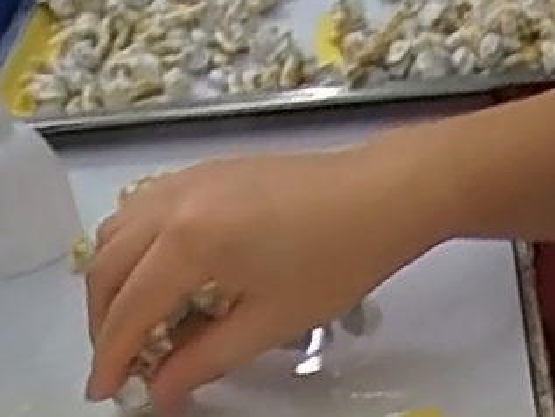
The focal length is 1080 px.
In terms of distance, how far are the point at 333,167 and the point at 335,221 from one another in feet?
0.072

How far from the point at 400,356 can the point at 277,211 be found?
9.6 cm

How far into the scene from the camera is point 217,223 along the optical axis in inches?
14.06

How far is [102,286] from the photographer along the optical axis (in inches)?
15.10

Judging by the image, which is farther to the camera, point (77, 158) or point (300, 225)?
point (77, 158)

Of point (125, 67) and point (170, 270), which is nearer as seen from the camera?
point (170, 270)

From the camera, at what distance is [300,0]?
0.654m

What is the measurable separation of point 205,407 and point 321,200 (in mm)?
97

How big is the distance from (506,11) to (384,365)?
0.238 metres

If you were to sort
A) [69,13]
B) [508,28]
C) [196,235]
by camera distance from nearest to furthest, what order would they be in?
[196,235]
[508,28]
[69,13]

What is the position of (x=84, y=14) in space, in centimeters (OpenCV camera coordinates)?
(-11.6, -11.7, 65.1)

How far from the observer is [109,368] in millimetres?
378

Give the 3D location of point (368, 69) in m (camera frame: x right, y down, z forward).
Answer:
(0.046, -0.071, 0.546)

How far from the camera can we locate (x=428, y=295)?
1.436 feet

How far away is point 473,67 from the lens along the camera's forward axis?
543 mm

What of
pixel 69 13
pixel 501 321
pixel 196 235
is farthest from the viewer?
pixel 69 13

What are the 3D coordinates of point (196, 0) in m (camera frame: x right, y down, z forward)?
(-0.048, -0.123, 0.636)

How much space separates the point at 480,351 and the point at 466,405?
3.2 cm

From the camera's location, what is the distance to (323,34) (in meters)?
0.616

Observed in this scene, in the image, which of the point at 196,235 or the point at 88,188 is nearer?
the point at 196,235

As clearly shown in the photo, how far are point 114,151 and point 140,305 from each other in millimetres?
210

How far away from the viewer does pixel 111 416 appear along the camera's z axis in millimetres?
399

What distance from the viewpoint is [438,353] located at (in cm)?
42.0
